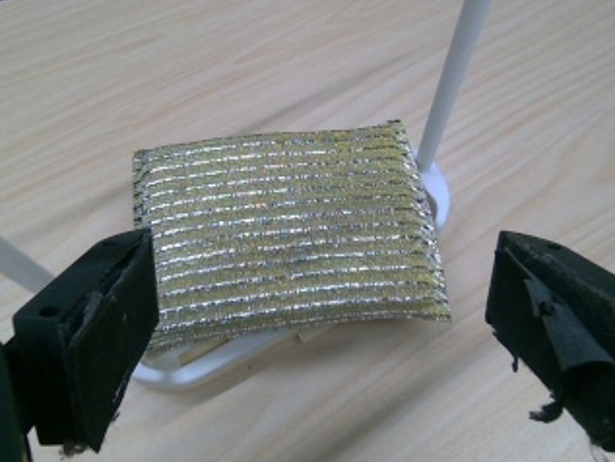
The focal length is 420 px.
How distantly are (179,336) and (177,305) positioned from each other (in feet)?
0.038

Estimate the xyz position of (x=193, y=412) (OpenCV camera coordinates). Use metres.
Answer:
(-0.048, 0.077, 0.174)

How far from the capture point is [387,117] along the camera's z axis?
24.9cm

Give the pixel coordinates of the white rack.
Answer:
(206,360)

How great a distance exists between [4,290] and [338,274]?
168 mm

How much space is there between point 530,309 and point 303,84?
0.703 ft

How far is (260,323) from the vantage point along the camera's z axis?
160 mm

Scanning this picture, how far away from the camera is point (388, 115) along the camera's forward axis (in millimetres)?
250

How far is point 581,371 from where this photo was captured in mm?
72

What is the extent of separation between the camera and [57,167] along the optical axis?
9.31 inches

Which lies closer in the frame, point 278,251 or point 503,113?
point 278,251

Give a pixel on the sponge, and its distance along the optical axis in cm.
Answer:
(288,235), 16.9 cm

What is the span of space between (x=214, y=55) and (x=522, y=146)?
19.9 cm

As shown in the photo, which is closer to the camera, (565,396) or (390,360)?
(565,396)

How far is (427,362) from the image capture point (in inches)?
7.22

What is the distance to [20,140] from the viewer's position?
0.807ft

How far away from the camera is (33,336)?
61 mm

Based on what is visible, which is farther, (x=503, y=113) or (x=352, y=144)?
(x=503, y=113)

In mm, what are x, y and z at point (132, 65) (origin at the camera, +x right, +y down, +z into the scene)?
(-118, -112, 275)
